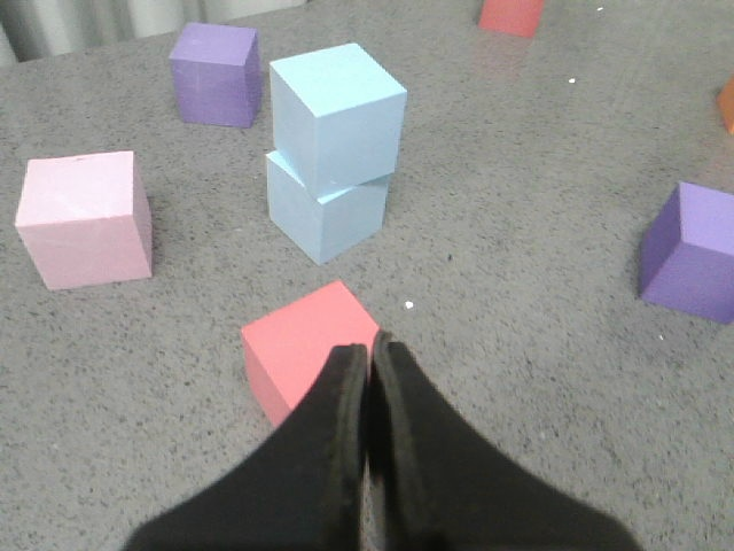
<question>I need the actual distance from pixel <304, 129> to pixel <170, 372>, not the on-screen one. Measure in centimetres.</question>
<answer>16.1</answer>
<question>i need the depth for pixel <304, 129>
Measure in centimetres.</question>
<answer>32.0</answer>
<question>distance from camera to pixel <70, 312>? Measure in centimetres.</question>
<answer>35.1</answer>
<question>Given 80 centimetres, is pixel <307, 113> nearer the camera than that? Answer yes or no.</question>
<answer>yes</answer>
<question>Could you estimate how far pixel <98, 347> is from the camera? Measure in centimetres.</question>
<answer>33.6</answer>
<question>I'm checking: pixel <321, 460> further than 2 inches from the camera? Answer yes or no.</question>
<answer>yes</answer>
